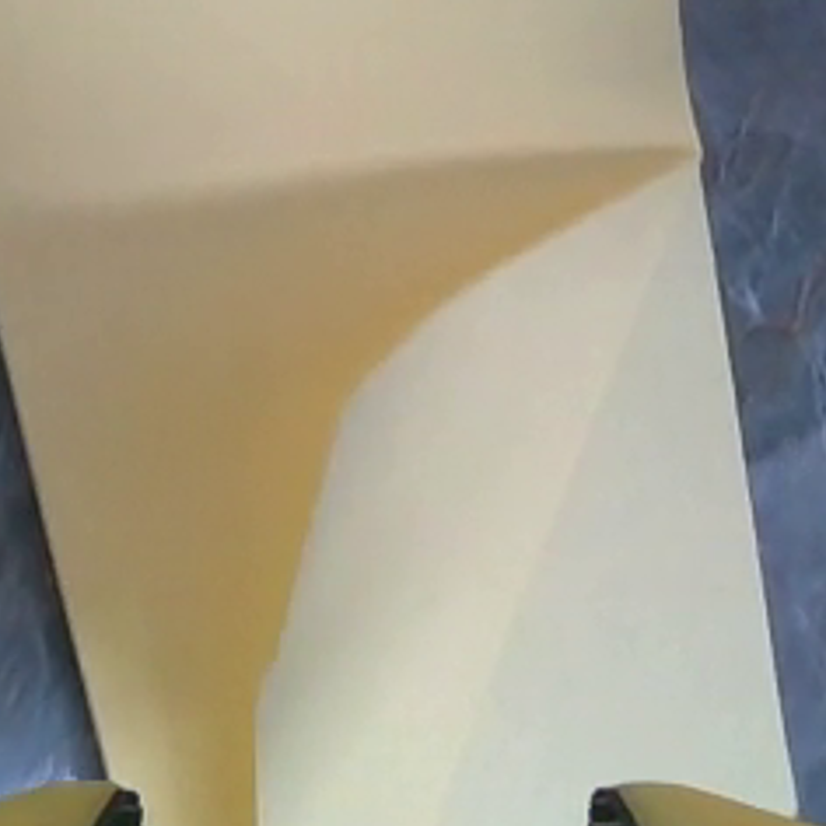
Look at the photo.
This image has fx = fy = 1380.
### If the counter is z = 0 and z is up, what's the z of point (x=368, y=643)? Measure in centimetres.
0.0 centimeters.

